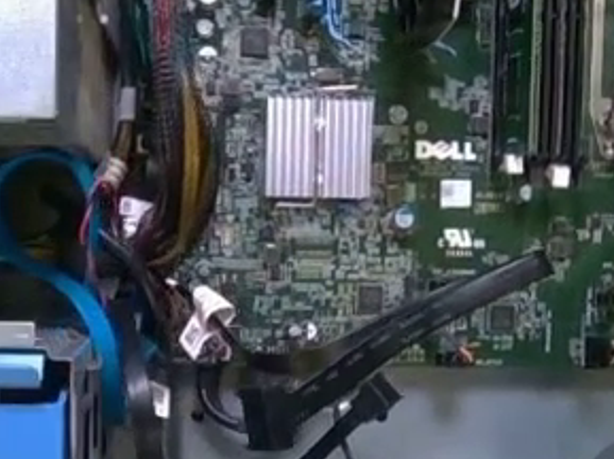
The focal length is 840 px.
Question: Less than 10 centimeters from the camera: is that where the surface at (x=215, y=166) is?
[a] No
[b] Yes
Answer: a

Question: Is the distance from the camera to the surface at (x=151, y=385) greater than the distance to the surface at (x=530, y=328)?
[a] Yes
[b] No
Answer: b

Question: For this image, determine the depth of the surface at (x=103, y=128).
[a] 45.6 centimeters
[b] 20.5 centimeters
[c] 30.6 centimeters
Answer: c

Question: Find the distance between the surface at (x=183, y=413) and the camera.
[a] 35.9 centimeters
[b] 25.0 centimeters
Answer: a

